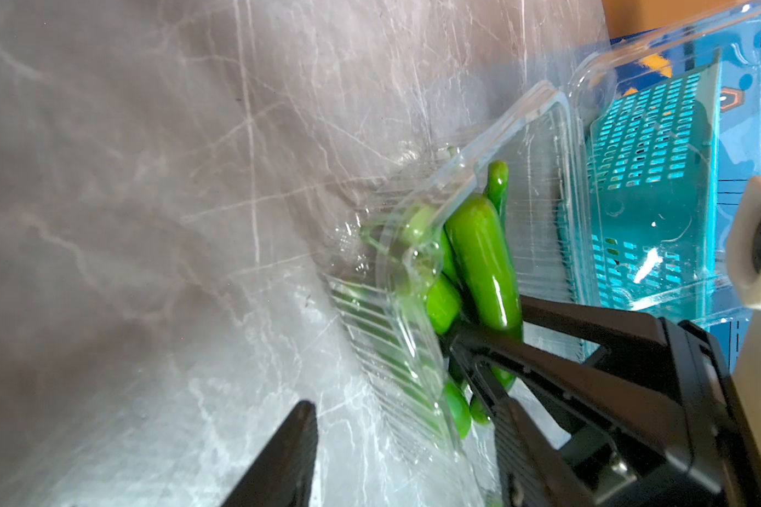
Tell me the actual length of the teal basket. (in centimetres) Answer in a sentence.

I'd say 18.3 cm.

